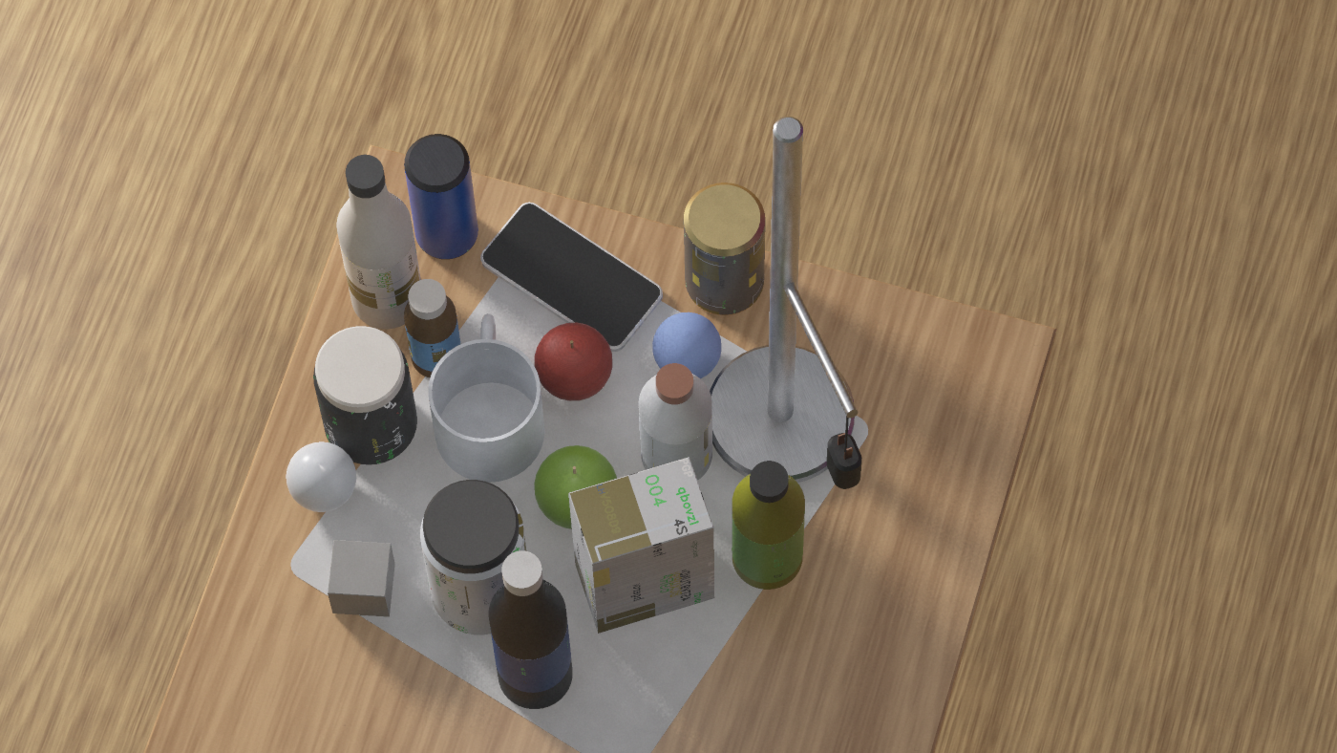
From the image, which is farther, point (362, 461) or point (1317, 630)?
point (1317, 630)

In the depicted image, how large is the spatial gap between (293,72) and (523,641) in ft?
4.002

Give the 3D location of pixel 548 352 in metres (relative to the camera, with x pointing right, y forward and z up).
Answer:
(-0.097, 3.327, 0.020)

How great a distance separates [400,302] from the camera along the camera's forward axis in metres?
3.360

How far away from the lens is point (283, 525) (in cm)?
332.9

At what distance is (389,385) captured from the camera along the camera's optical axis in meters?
3.247

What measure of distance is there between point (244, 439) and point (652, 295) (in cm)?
76.6

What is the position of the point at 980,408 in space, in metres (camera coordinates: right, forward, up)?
(0.256, 3.362, -0.026)

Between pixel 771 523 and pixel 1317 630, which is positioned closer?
pixel 771 523

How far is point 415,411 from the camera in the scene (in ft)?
10.968

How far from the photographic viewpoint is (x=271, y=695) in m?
3.270

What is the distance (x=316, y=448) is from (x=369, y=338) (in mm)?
105

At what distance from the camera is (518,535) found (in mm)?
3175

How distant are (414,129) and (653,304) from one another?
2.745 feet

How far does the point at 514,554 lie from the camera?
3067 mm

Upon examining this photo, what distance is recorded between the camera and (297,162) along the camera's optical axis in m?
4.157

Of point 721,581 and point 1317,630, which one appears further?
point 1317,630
